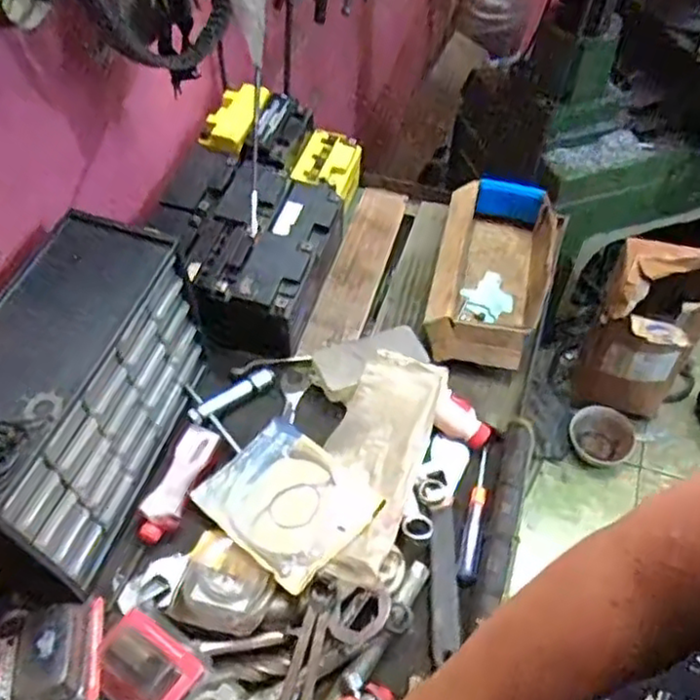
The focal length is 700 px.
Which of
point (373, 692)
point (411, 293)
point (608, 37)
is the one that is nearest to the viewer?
point (373, 692)

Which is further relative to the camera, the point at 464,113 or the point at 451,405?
the point at 464,113

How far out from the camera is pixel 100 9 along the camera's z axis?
0.575m

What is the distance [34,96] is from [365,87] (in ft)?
3.695

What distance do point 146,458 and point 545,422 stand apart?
3.537 feet

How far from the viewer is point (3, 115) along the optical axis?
24.60 inches

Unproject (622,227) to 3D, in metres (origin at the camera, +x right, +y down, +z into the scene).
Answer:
(0.605, -0.271, 1.537)

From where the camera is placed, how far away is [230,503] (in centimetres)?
70.8

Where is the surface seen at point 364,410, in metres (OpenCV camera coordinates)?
(0.015, 0.064, 0.731)

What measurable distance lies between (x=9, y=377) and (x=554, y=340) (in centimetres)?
137.1

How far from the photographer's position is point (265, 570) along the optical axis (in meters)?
0.664

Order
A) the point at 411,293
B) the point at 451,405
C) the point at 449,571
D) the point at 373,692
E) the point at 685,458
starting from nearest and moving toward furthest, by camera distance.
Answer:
the point at 373,692
the point at 449,571
the point at 451,405
the point at 411,293
the point at 685,458

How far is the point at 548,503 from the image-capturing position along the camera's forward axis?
1.534 meters

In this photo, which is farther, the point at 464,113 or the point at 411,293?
the point at 464,113

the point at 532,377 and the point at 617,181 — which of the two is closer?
the point at 617,181

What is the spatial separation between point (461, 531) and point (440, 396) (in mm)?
142

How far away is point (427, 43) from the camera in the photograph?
2222 millimetres

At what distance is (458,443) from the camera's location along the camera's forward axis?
2.487ft

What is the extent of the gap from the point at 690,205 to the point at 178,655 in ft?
4.517

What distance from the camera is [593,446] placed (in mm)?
1648

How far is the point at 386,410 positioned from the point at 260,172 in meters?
0.361

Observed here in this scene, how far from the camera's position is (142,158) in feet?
2.680

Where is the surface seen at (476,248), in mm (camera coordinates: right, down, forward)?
(168, -136, 925)
